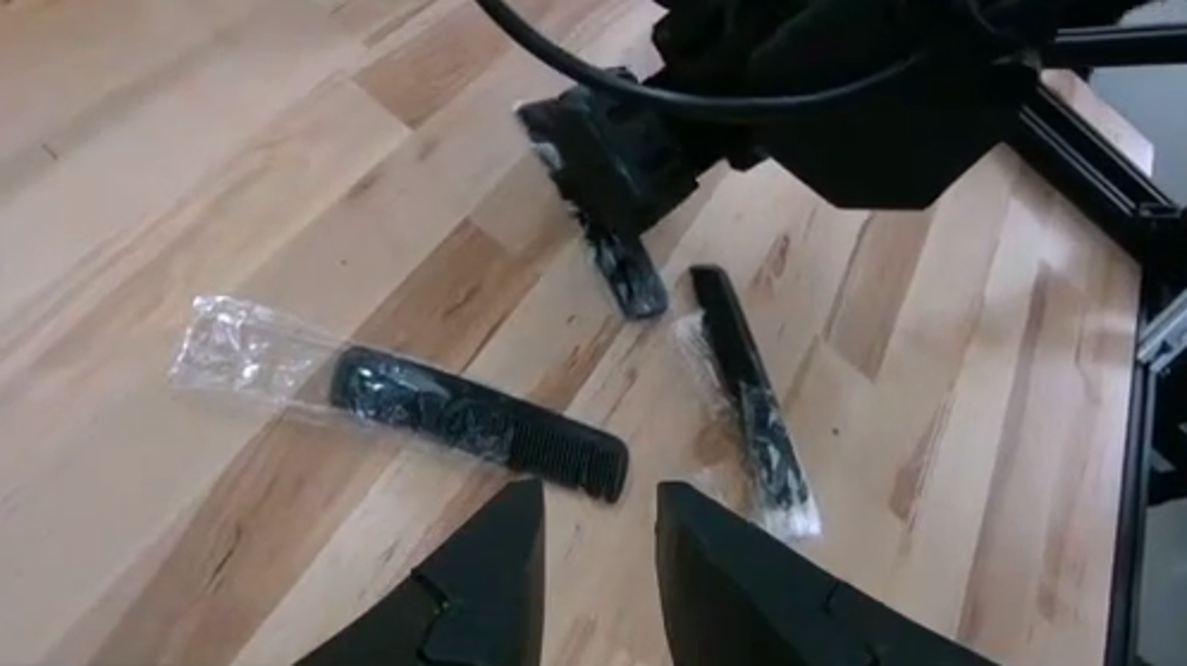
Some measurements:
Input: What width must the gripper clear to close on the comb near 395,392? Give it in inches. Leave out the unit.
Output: 1.1
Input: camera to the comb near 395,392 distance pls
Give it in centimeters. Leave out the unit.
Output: 30.4
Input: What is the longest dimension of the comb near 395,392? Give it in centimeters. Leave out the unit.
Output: 12.9
